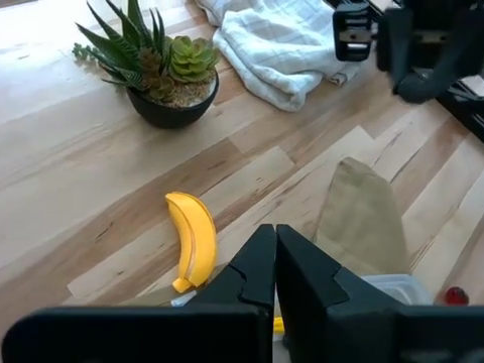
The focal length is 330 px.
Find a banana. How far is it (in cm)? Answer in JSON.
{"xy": [189, 211], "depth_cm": 31.6}
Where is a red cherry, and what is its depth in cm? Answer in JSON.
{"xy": [457, 297], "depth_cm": 38.5}
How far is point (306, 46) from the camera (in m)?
0.487
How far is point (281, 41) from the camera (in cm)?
49.0
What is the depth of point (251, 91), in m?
0.456
